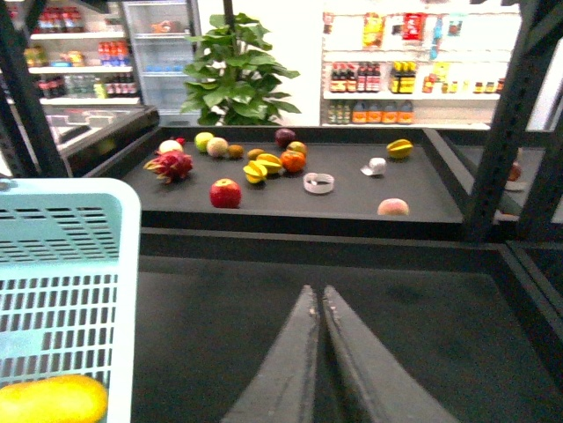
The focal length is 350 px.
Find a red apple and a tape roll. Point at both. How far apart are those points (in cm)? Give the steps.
Red apple: pixel (224, 193), depth: about 101.8 cm
Tape roll: pixel (318, 182), depth: about 115.7 cm
Offset across the image: about 29.1 cm
Depth offset = 115.7 - 101.8 = 13.9 cm
Distance = sqrt(offset across the image^2 + depth offset^2) = sqrt(29.1^2 + 13.9^2) = 32.2 cm
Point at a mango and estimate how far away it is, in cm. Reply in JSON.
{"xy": [48, 400], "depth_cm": 38.9}
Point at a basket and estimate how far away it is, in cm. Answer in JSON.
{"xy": [62, 264], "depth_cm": 50.5}
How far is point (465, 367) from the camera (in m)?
0.58
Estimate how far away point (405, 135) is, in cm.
145.5
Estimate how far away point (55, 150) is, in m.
0.82
